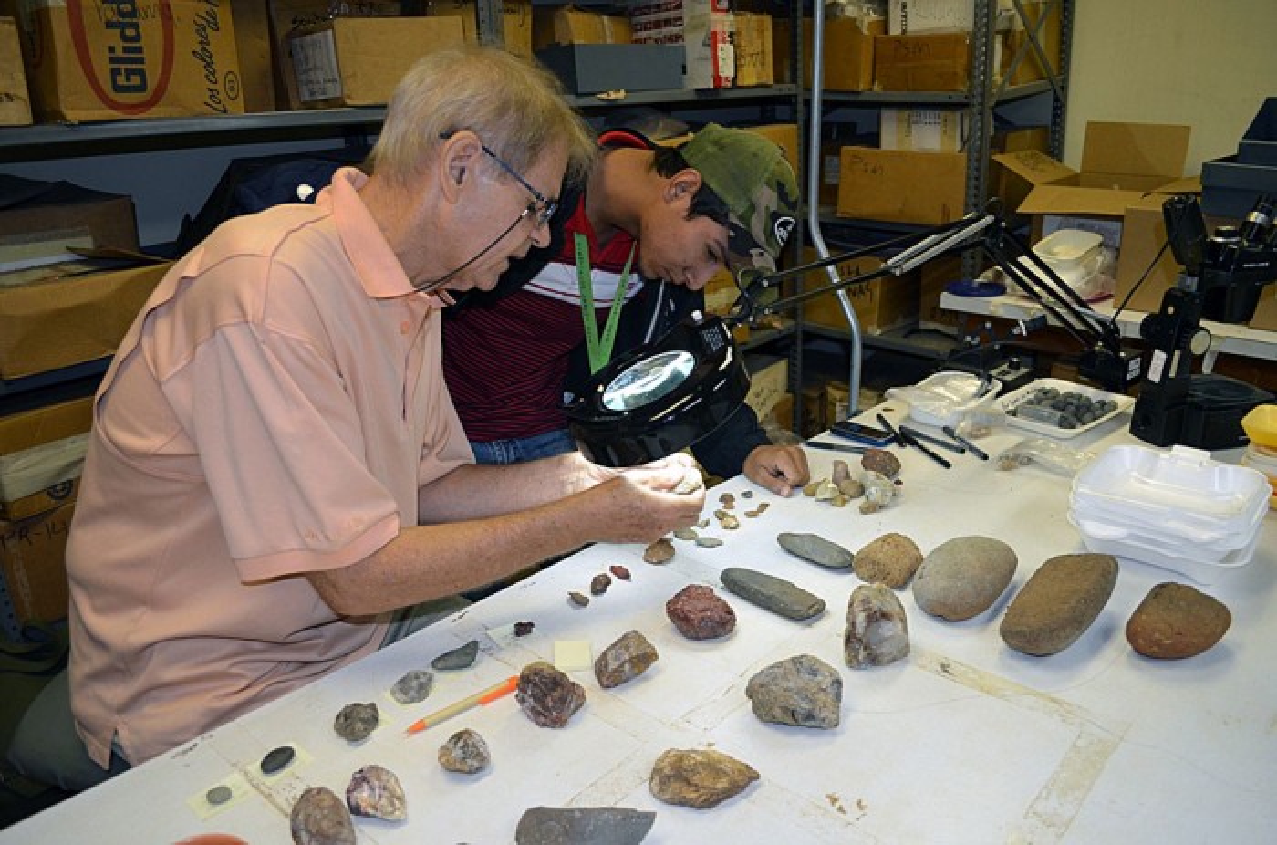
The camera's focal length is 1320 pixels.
Q: What is the distance between the green lanyard at x=588, y=305 and the green baseball cap at x=748, y=190, measured point to point?
[a] 18 centimetres
[b] 33 centimetres
A: b
Q: How far is the green baseball cap from me, looking through this camera?
[a] 93 centimetres
[b] 182 centimetres
A: b
Q: From the camera, how far is the white plastic tray at x=1062, y=387?
[a] 217 centimetres
[b] 393 centimetres
[c] 1289 centimetres
[d] 712 centimetres
A: a
